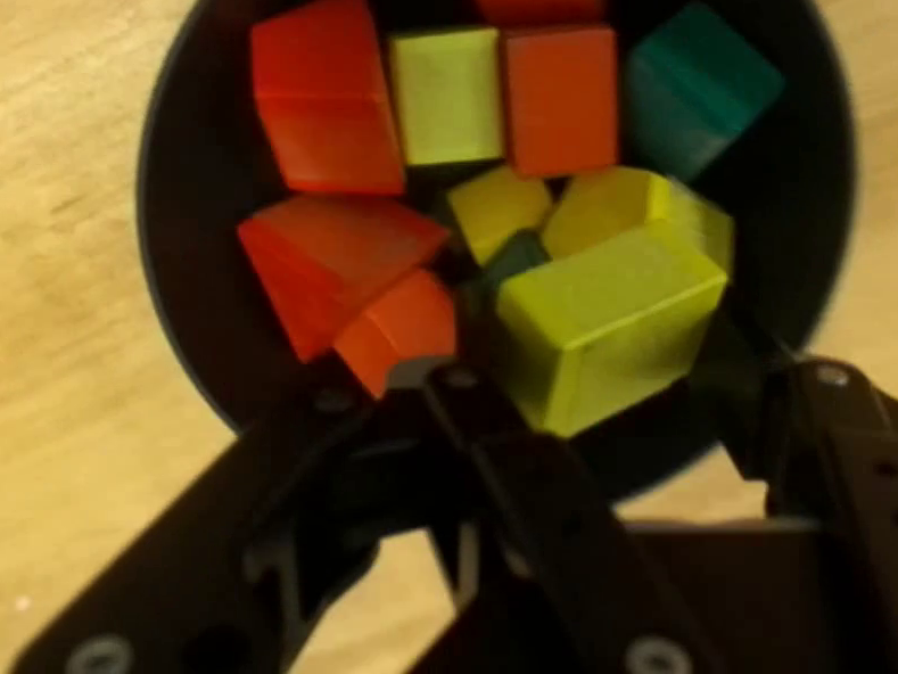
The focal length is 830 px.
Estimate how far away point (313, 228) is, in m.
0.223
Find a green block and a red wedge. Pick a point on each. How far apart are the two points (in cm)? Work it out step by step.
Green block: pixel (702, 88), depth ≈ 20.7 cm
Red wedge: pixel (332, 253), depth ≈ 21.9 cm
Gap in the image plane ≈ 10.2 cm
Depth gap = 21.9 − 20.7 = 1.2 cm
Distance = √(gap in the image plane² + depth gap²) = √(10.2² + 1.2²) = 10.3 cm
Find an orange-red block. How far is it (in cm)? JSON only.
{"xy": [406, 322], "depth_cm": 21.5}
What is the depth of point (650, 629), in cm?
7.1
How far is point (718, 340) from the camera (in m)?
0.157
